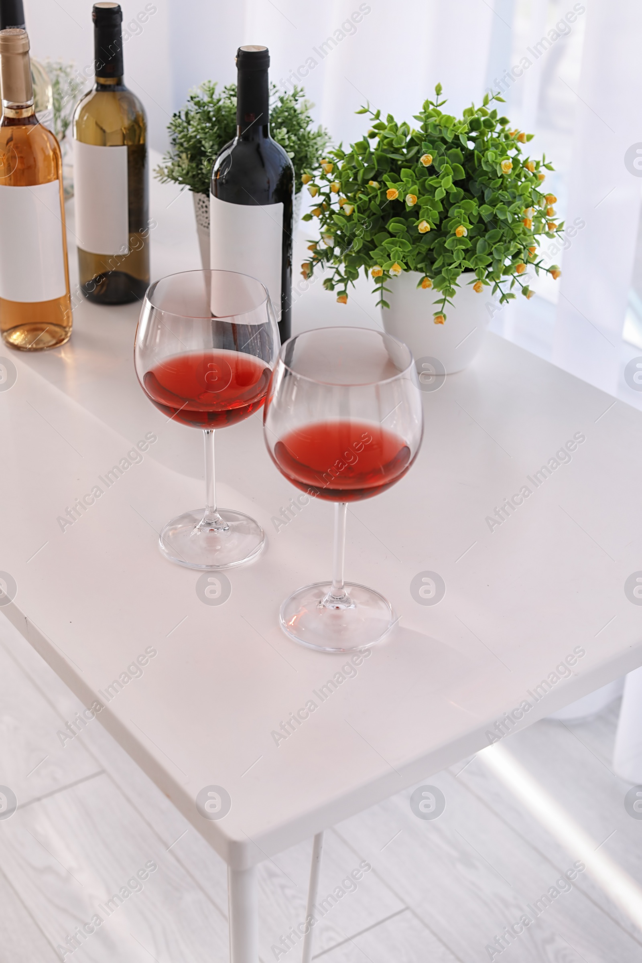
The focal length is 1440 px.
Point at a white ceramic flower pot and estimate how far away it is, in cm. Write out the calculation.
Position in the image: (423, 326)
Opposite edges: (386, 299), (482, 336)
Apparent size = √((482 - 386)² + (336 - 299)²) = 103 px
Physical size ≈ 9.5 cm
Distance = focal length · physical size / apparent size = 1440 · 9.5 / 103 = 132.8 cm
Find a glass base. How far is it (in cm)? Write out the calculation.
Position in the image: (336, 617)
Opposite edges: (279, 615), (392, 619)
Apparent size = √((392 - 279)² + (619 - 615)²) = 113 px
Physical size ≈ 8.3 cm
Distance = focal length · physical size / apparent size = 1440 · 8.3 / 113 = 105.8 cm
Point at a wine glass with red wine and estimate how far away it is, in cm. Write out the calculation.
Position in the image: (341, 458)
Opposite edges: (335, 651), (346, 328)
Apparent size = √((346 - 335)² + (651 - 328)²) = 323 px
Physical size ≈ 22.3 cm
Distance = focal length · physical size / apparent size = 1440 · 22.3 / 323 = 99.4 cm
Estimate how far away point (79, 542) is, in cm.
112.7
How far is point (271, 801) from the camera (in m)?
0.941
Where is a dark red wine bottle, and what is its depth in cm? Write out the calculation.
Position in the image: (253, 194)
Opposite edges: (247, 46), (282, 341)
Apparent size = √((282 - 247)² + (341 - 46)²) = 297 px
Physical size ≈ 26.0 cm
Distance = focal length · physical size / apparent size = 1440 · 26.0 / 297 = 126.1 cm
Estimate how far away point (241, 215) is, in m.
1.264
